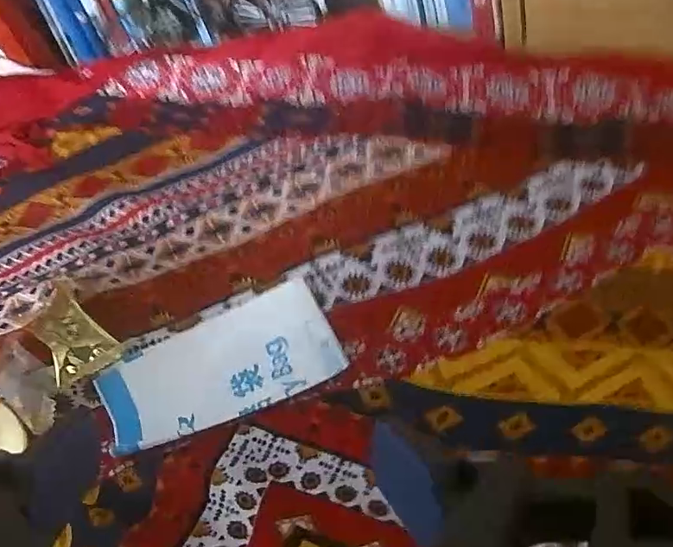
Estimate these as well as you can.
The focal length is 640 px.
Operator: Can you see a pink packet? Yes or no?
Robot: no
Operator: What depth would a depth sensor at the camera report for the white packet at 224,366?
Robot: It's roughly 30.8 centimeters from the lens.
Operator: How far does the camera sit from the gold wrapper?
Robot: Close to 31.3 centimeters.
